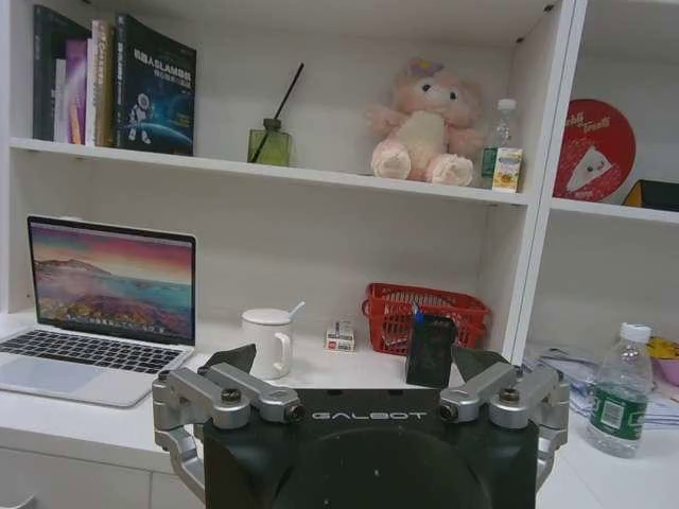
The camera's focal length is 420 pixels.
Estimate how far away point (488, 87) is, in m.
0.887
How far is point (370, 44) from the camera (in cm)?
89.6
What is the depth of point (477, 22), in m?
0.775
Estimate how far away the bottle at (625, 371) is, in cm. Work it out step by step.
Actual span ≈ 17.2 cm
Edge pixels: (607, 452), (636, 325)
Span in the image = √((636 - 607)² + (452 - 325)²) = 130 px
Depth = focal length · actual span / span in the image = 420 · 17.2 / 130 = 55.6 cm
